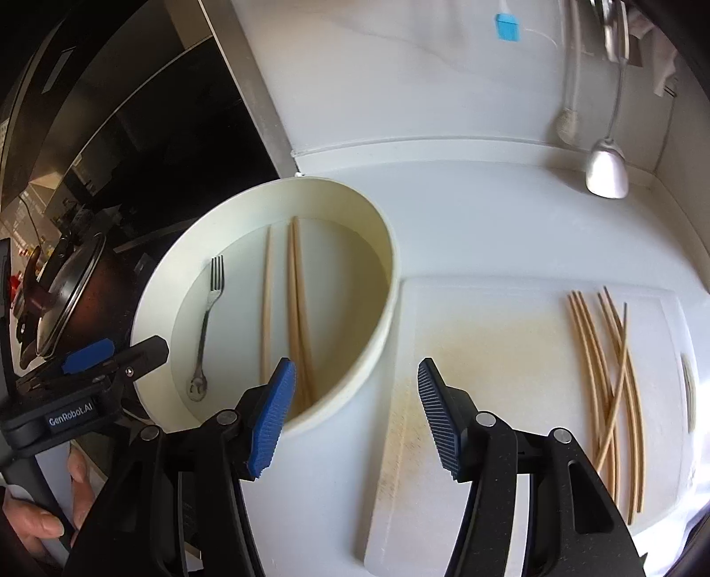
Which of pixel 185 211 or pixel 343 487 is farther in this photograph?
pixel 185 211

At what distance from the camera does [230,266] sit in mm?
312

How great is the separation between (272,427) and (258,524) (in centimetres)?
18.6

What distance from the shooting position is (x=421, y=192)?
34.3 centimetres

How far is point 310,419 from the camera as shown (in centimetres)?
14.9

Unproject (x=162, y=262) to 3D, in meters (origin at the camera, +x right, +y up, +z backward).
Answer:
(-0.238, 0.049, -0.270)

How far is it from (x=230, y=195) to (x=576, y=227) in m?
0.524

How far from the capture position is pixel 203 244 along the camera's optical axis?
31.0cm

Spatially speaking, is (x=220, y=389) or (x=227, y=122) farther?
(x=227, y=122)

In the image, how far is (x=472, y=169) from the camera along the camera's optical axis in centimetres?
35.5

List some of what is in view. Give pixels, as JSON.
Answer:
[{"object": "loose chopsticks", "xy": [604, 379]}]

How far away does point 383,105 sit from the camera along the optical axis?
32.8 cm

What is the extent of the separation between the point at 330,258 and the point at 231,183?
247 millimetres

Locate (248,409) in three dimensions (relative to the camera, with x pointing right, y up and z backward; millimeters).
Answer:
(-36, -35, -81)

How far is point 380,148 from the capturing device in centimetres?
38.5

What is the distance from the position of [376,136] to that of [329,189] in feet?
0.613

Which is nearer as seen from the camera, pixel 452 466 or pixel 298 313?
pixel 452 466

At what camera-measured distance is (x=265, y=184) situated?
293 mm
